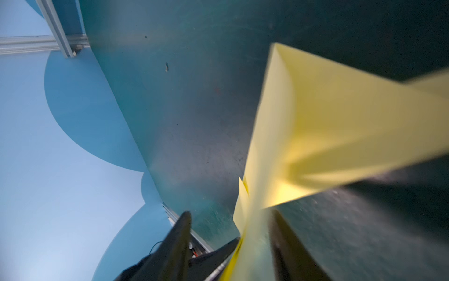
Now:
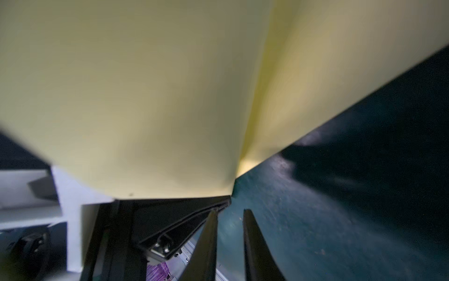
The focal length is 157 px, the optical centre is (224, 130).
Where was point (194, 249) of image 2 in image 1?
on the gripper
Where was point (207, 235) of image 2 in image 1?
on the gripper
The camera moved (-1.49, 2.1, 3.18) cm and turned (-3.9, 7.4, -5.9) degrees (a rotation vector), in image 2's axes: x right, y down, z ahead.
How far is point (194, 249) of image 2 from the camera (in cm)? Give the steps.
Same point in image 1: it moves with the camera, so can't triangulate
Depth by eye: about 6.8 cm
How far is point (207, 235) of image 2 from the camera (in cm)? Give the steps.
Same point in image 1: it moves with the camera, so can't triangulate
Depth by eye: about 7.5 cm
